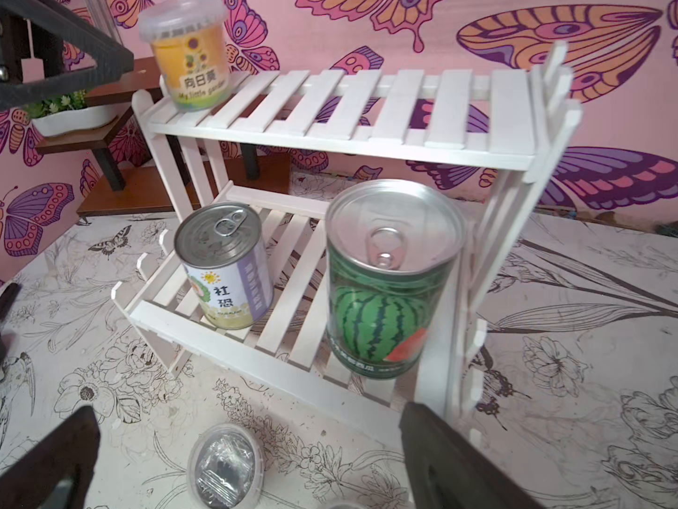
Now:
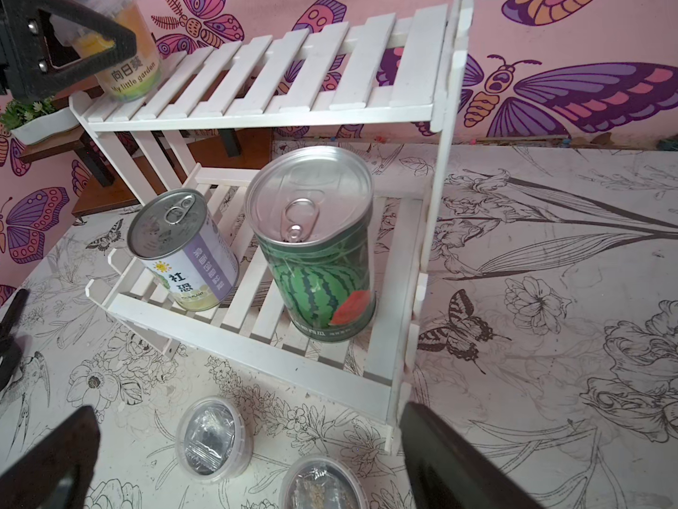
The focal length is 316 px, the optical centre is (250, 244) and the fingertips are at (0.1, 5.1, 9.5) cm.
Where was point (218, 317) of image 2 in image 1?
[251, 339]
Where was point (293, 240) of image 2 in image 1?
[384, 267]
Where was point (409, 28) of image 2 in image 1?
[490, 85]
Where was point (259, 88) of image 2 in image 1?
[341, 116]
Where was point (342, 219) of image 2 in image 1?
[433, 253]
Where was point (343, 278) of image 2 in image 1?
[418, 313]
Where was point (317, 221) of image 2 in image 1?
[407, 252]
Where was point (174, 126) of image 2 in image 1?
[246, 139]
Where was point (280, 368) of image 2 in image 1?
[324, 399]
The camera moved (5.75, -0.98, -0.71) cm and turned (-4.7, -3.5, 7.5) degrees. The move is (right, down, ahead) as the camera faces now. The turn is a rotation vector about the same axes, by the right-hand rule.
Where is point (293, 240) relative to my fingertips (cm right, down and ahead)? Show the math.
Same point in image 1: (384, 267)
Lens distortion: small
With the camera's turn undone = (384, 267) rotated by (4.7, 3.5, -7.5) degrees = (408, 222)
Disparity in x = 408 - 293 = 115 px
Pixels from centre = 408 - 250 = 158 px
Depth = (focal length × move right - pixels from centre × move ahead) / disparity = (316 × 5.75 - 158 × (-0.71)) / 115 = (1817 - (-112.18)) / 115 = 1929.18 / 115 = 16.8 cm
Right of the camera = (x - centre x) × depth / focal length = (293 - 250) × 16.8 / 316 = 2.3 cm
Down from the camera = (y - centre y) × depth / focal length = (240 - 244) × 16.8 / 316 = -0.2 cm
Offset = (right, down, depth) - fingertips = (2.3, -0.2, 16.8) - (0.1, 5.1, 9.5) = (2.2, -5.3, 7.3) cm
Between the fingers? no
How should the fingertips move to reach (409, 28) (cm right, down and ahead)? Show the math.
Same point in image 1: (490, 85)
Lens distortion: small
With the camera's turn undone = (490, 85) rotated by (4.7, 3.5, -7.5) degrees = (508, 7)
Disparity in x = 508 - 409 = 99 px
Pixels from centre = 508 - 250 = 258 px
Depth = (focal length × move right - pixels from centre × move ahead) / disparity = (316 × 5.75 - 258 × (-0.71)) / 99 = (1817 - (-183.18)) / 99 = 2000.18 / 99 = 20.2 cm
Right of the camera ≈ 10.2 cm
Down from the camera ≈ -12.9 cm
Offset = (right, down, depth) - fingertips = (10.2, -12.9, 20.2) - (0.1, 5.1, 9.5) = (10.1, -18.0, 10.7) cm
Between the fingers? no
